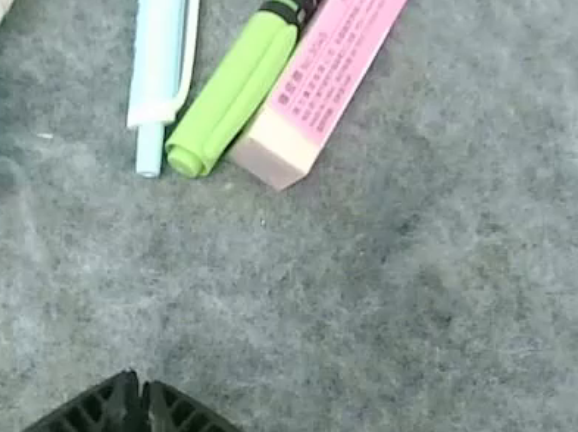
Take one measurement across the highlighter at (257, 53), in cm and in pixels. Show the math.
True size ≈ 1.2 cm
Endpoints: (237, 39), (282, 70)
Size in the image = sqrt((282 - 237)^2 + (70 - 39)^2) = 55 px
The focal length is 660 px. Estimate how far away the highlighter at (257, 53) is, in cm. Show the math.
Distance = focal length * true size / size in the image = 660 * 1.2 / 55 = 14.4 cm
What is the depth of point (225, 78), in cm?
14.3
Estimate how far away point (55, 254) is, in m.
0.14
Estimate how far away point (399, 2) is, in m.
0.15
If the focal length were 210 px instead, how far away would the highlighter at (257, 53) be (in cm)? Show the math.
Distance = focal length * true size / size in the image = 210 * 1.2 / 55 = 4.6 cm
